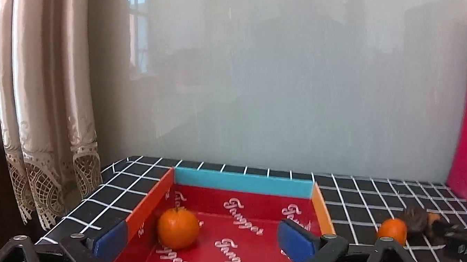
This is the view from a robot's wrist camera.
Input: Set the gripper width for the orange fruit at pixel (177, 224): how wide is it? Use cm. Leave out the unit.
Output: 4.1
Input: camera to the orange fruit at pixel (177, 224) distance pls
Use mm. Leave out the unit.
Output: 239
